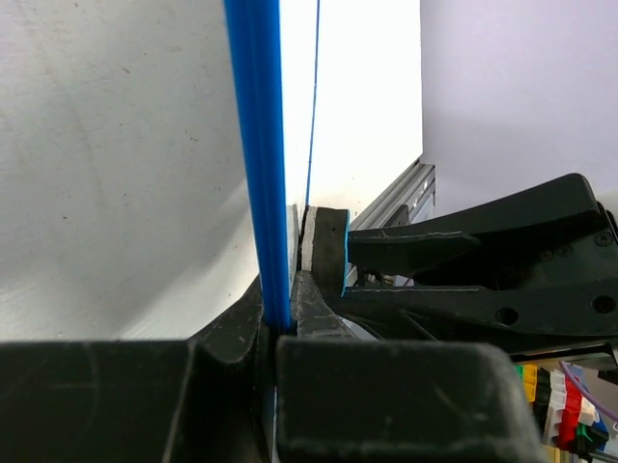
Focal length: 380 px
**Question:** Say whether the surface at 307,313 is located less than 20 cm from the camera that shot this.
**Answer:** yes

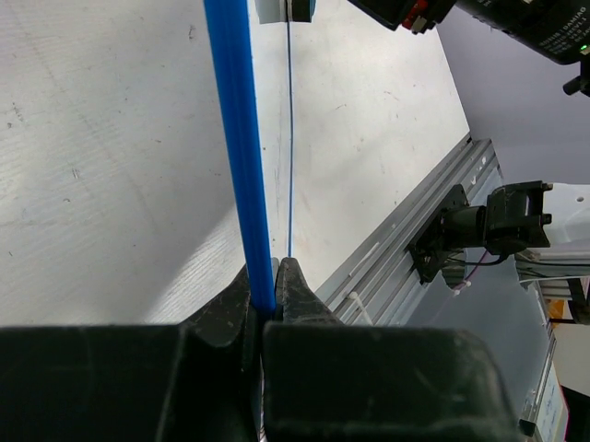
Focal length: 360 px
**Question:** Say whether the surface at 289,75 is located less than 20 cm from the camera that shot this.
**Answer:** no

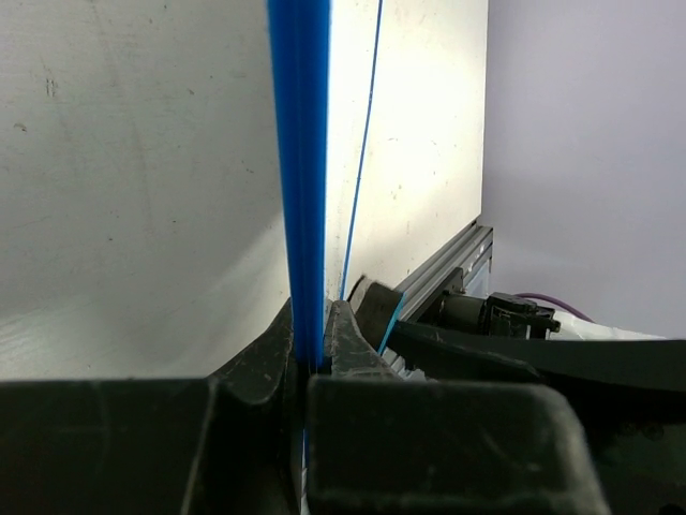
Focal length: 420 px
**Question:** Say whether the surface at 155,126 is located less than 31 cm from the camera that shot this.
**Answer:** yes

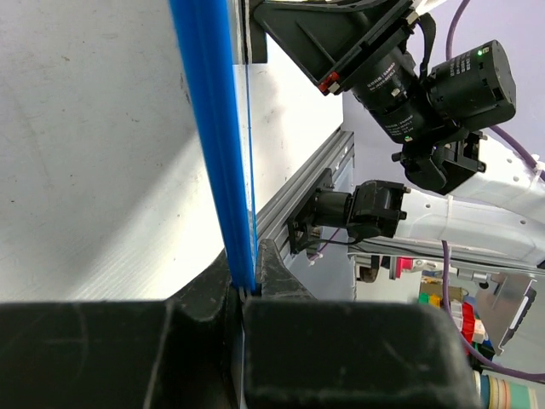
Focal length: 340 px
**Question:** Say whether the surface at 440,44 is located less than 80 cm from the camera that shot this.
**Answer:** yes

